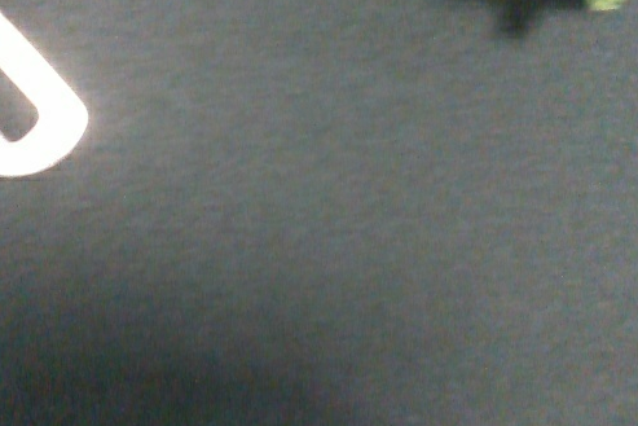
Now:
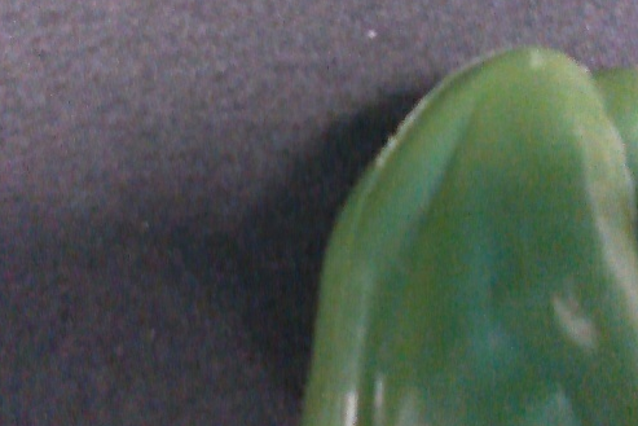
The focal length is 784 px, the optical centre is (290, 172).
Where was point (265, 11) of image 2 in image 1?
out of view
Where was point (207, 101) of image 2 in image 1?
out of view
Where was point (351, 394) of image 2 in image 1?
out of view
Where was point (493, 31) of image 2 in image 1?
out of view
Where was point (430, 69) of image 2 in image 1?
out of view
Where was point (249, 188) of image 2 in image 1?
out of view
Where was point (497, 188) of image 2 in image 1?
out of view
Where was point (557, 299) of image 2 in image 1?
out of view
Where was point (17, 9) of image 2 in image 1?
out of view
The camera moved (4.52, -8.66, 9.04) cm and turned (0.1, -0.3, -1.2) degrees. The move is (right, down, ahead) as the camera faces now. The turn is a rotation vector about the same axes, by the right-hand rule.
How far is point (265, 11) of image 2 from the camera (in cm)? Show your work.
Match in image 1: out of view, so can't triangulate
Depth ≈ 10.3 cm
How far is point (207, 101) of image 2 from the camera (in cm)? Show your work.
Match in image 1: out of view, so can't triangulate
Depth ≈ 10.4 cm
